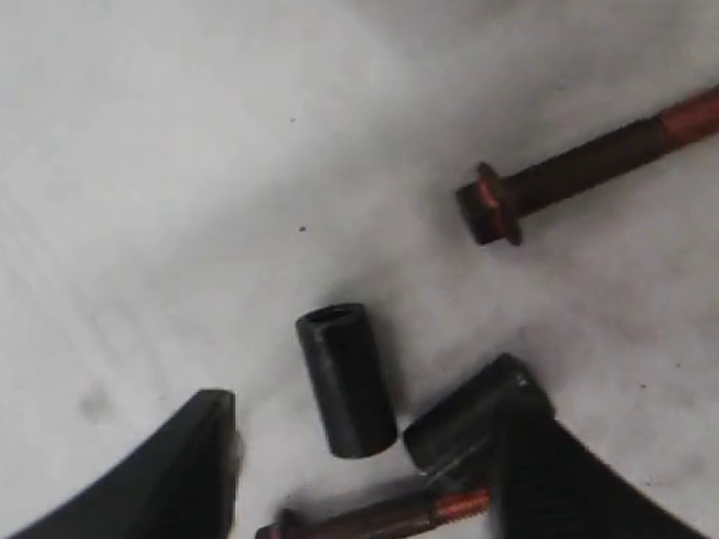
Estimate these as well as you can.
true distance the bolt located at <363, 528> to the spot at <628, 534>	11.3 cm.
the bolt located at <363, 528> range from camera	17.7 cm.
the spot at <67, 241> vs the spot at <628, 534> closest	The spot at <628, 534>.
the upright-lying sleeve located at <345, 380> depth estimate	16.2 cm.
